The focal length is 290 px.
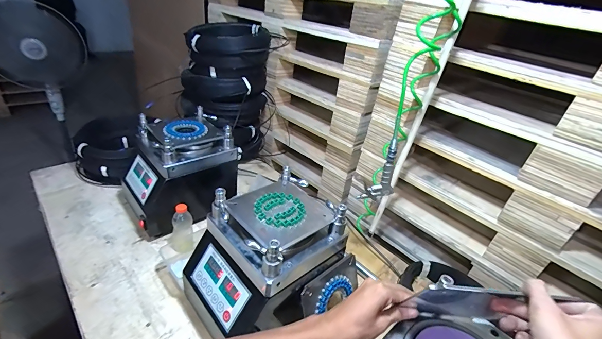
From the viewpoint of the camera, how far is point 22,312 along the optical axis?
150.2cm

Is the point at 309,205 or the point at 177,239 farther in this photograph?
the point at 177,239

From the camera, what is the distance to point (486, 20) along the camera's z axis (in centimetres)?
106.4

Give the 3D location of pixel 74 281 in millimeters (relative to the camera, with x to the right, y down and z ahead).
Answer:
(-536, 263, 692)

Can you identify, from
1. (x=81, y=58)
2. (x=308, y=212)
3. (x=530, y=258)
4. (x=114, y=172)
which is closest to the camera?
(x=308, y=212)

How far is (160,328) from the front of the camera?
0.637 meters

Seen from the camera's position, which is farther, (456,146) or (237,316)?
(456,146)

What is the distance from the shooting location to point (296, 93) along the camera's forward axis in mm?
1214

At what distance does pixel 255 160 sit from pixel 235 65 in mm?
418

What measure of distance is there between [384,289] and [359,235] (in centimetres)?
56.6

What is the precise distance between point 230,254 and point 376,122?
64.4 cm

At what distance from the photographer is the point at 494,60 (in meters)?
0.703

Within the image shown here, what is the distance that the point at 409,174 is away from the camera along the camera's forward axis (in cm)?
92.7

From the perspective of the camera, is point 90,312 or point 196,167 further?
point 196,167

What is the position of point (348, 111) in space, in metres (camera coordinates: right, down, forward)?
(0.167, -0.205, 1.037)

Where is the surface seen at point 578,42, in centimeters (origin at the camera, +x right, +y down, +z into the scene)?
(87.9, -40.2, 92.9)

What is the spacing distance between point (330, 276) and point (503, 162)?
22.45 inches

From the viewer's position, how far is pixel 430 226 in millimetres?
927

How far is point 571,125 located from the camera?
24.13 inches

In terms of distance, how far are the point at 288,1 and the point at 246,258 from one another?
102.8 cm

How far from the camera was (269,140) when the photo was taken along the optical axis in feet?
4.677

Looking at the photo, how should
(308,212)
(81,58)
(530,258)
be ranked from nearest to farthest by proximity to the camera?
1. (308,212)
2. (530,258)
3. (81,58)

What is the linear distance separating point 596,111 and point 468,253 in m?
0.455
